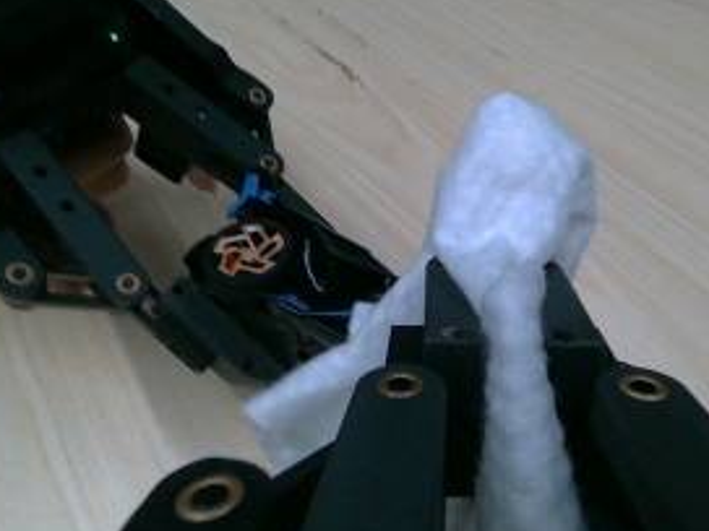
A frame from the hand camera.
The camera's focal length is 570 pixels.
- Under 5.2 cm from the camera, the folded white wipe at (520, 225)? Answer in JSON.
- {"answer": false}
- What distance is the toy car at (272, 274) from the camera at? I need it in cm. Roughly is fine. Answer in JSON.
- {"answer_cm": 14}
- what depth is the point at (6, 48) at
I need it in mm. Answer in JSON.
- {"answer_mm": 147}
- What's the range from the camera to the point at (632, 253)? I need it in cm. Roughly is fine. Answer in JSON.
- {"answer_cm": 21}
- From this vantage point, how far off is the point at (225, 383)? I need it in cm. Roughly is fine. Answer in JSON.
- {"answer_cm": 19}
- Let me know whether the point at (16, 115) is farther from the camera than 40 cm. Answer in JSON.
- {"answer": false}
